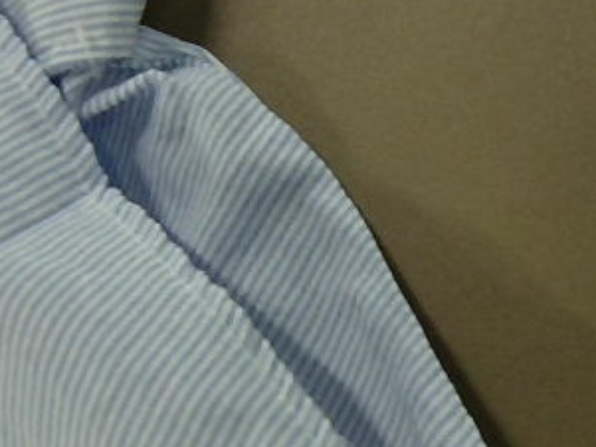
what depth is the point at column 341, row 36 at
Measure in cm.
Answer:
Somewhere near 20.7 cm.
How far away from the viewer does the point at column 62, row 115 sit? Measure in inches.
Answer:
Estimated at 8.3 in.
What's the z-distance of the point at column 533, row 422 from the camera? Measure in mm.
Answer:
Maybe 179 mm.
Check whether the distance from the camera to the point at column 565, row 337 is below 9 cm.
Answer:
No.
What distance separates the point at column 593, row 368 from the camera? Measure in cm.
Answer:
It's 17.4 cm away.
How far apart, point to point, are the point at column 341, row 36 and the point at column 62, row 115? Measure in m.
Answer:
Close to 0.064 m.
